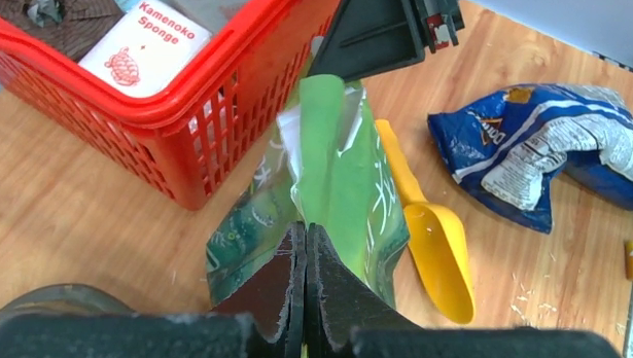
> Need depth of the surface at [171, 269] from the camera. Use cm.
42.0 cm
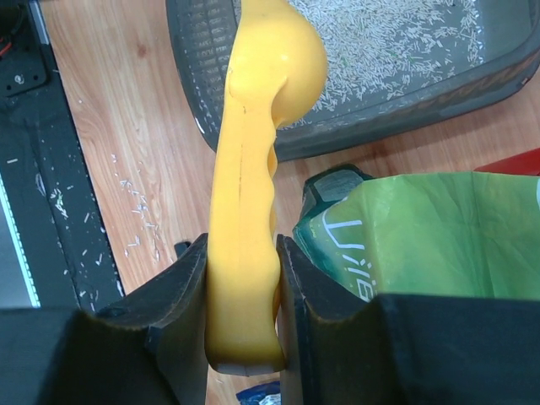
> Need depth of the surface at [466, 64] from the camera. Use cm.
42.8 cm
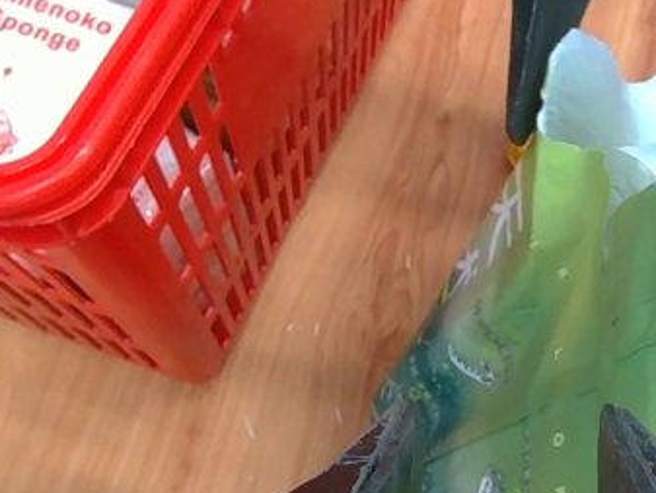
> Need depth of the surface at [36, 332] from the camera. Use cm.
46.3 cm
